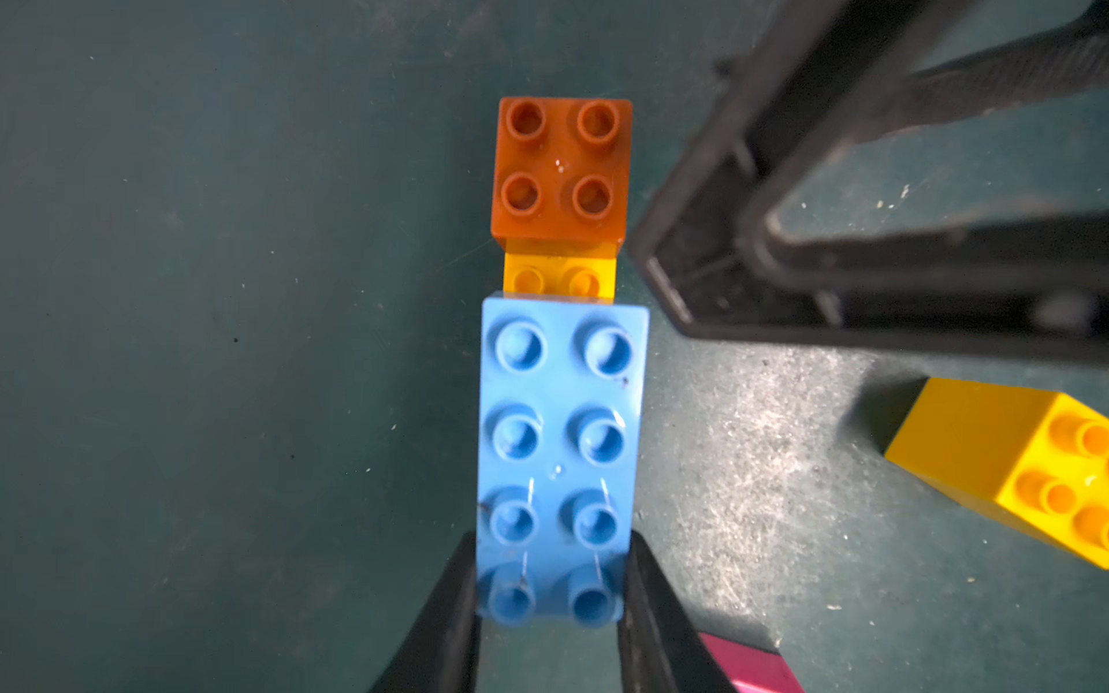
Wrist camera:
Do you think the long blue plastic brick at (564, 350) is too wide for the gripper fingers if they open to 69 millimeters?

no

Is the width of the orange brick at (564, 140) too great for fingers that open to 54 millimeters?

no

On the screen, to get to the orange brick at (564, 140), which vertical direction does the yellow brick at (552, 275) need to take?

up

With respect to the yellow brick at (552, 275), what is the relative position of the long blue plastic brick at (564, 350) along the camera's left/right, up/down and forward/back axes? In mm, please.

2 to the right, 16 down, 16 back

